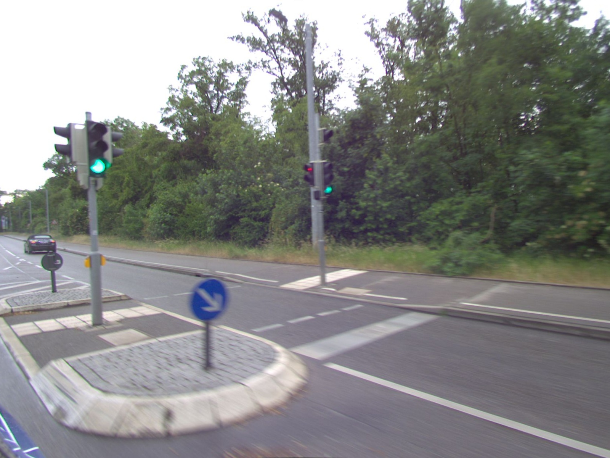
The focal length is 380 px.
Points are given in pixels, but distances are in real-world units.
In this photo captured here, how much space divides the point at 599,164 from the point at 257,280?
10.0m

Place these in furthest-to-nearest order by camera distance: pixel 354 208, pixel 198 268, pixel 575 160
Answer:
1. pixel 354 208
2. pixel 198 268
3. pixel 575 160

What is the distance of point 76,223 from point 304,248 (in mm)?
47205

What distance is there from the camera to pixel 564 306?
6.48 meters

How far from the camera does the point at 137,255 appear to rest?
925 inches

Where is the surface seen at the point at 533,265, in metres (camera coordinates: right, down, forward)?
(5.43, 0.85, 9.10)

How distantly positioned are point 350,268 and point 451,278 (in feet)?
11.3

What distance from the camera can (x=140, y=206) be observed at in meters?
35.5

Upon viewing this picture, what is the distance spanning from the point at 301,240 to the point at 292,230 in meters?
0.59

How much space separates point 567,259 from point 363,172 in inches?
326

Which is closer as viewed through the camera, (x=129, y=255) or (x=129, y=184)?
(x=129, y=255)

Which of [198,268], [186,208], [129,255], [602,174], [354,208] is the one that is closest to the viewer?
[602,174]

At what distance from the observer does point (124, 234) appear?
35109 millimetres

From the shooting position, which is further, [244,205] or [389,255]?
[244,205]

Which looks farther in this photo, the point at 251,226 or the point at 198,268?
the point at 251,226

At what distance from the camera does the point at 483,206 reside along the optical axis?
13393mm

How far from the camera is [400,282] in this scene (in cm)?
960

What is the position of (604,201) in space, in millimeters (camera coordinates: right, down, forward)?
(7394, -662, 9480)

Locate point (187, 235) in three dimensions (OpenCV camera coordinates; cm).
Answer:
(-775, 43, 2500)

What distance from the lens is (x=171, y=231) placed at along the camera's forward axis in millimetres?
25792

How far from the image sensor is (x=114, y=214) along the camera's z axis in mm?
44350

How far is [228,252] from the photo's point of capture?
683 inches

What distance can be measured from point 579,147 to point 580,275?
5.36 m
